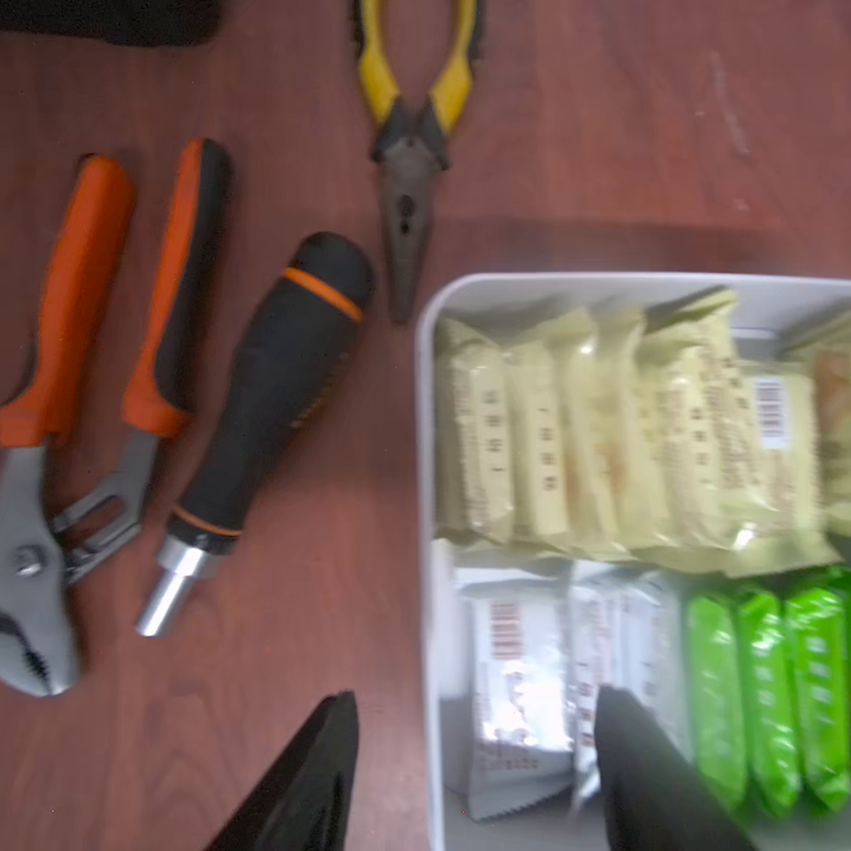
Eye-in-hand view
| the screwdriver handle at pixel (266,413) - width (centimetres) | 3 |
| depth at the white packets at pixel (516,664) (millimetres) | 185 |
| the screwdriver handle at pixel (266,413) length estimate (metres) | 0.12 |
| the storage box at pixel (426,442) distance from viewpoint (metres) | 0.16 |
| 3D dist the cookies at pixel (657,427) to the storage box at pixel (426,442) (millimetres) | 85 |
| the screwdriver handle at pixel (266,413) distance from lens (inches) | 7 |
